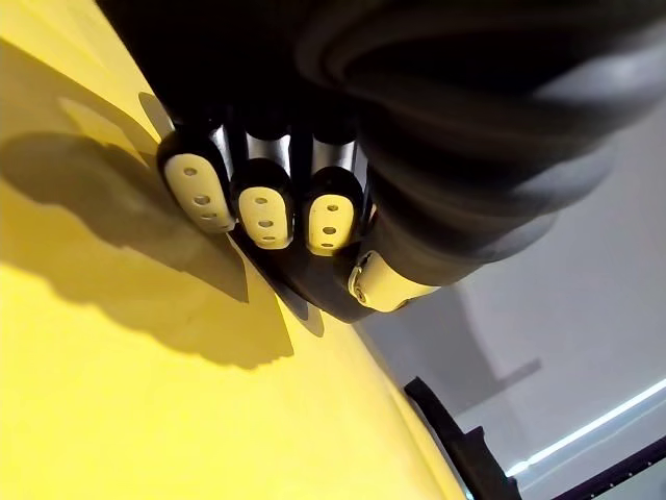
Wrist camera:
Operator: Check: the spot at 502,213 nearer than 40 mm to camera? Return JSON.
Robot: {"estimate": false}
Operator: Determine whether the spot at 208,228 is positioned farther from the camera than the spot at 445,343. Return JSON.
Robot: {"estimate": false}
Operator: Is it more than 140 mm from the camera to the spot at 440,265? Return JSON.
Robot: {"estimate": false}
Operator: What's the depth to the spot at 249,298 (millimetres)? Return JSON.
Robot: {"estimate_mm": 87}
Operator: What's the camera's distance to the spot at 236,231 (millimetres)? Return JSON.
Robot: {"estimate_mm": 124}
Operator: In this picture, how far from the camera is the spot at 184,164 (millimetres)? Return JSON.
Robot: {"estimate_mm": 67}
